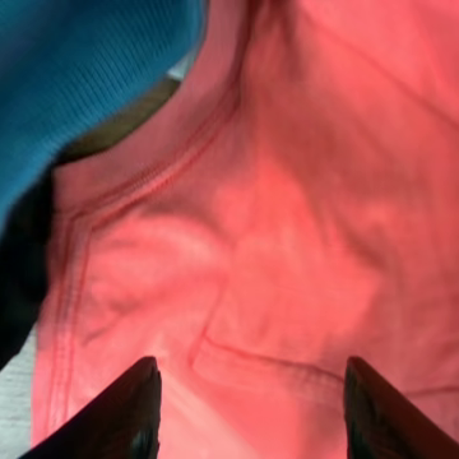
<question>Say whether the arm needs to shift left or right to align with the red cloth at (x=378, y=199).</question>
<answer>right</answer>
<question>State the up/down offset of the red cloth from the gripper's pointing line in the end effector's frame. In millimetres, please. No need to be exact. Say it as you would aloud.</question>
<answer>five millimetres up</answer>
